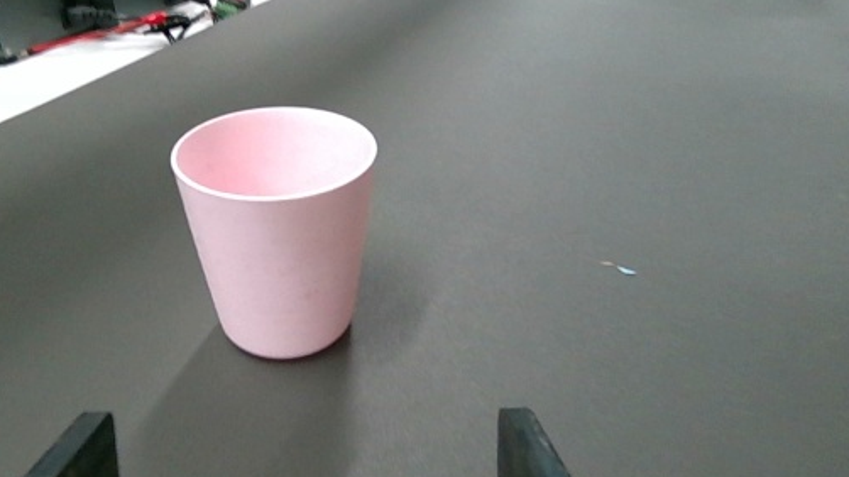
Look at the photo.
Input: would the pink cup be more than 150 millimetres across
Answer yes or no.
Output: No
Input: what length is the pink cup
In mm, please. Roughly is fine.
Output: 101
